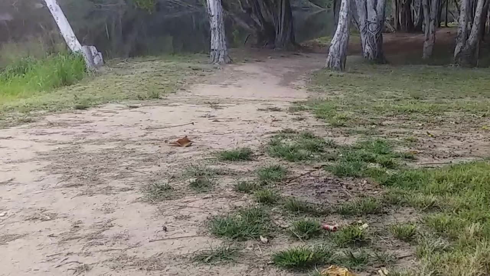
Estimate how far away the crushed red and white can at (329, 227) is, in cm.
283.0
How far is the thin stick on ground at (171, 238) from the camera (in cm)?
279.1
